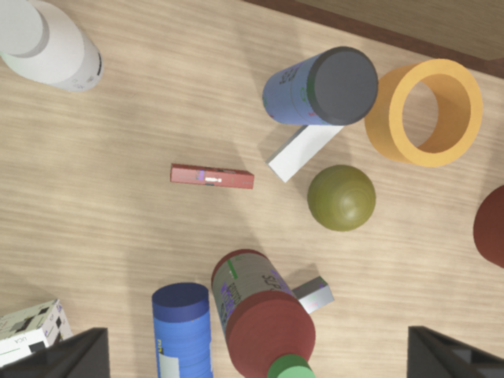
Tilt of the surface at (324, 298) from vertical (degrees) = 90
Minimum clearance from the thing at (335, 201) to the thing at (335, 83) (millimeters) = 50
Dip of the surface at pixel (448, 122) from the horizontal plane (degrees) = 90
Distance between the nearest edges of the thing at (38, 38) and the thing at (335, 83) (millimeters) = 148
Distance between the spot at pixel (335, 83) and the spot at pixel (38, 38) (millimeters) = 178
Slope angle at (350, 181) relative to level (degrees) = 40
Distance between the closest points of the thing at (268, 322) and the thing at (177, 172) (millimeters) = 69
